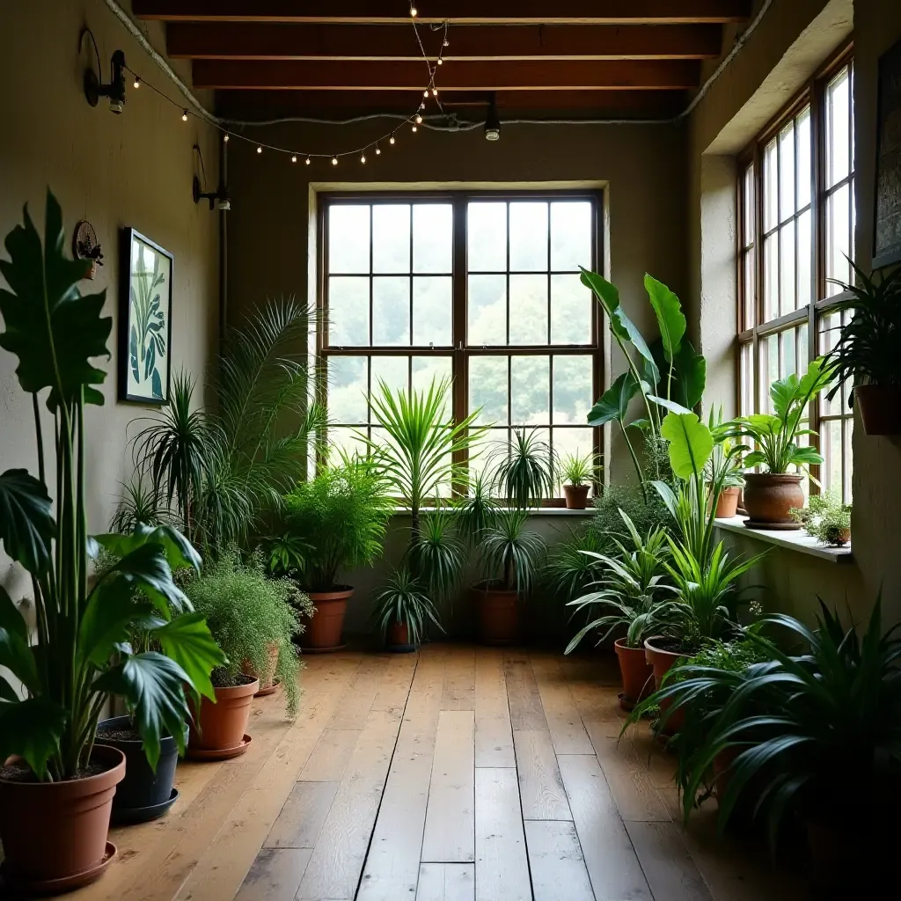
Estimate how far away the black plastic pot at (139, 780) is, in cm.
292.4
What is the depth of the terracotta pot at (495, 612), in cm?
546.5
